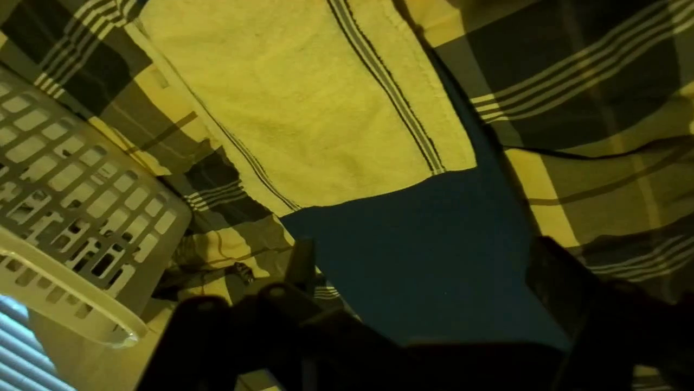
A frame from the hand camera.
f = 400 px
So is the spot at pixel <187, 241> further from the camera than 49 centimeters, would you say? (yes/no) yes
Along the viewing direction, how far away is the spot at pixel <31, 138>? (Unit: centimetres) about 63.0 centimeters
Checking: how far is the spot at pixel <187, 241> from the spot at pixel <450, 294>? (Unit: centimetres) about 58.6 centimeters
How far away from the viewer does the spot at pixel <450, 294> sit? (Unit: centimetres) about 58.3 centimeters
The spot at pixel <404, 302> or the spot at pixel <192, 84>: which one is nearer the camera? the spot at pixel <192, 84>
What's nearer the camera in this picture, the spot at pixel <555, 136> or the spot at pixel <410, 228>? the spot at pixel <555, 136>
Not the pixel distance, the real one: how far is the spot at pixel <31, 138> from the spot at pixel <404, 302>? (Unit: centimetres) about 64.7 centimeters
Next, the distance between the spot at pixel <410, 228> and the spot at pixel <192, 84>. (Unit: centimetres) about 32.2 centimeters
